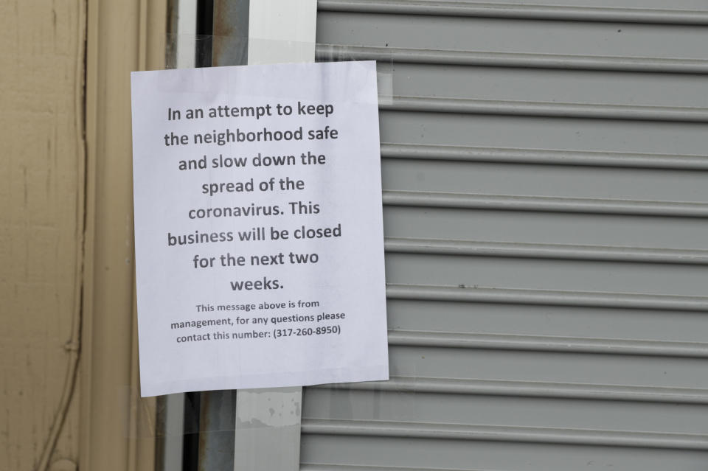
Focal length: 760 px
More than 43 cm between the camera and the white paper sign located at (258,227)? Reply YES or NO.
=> YES.
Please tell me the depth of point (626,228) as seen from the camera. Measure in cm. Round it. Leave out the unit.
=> 68
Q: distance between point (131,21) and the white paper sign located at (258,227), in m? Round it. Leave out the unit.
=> 0.21
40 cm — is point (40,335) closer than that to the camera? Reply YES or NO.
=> NO.
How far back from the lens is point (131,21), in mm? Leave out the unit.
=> 649
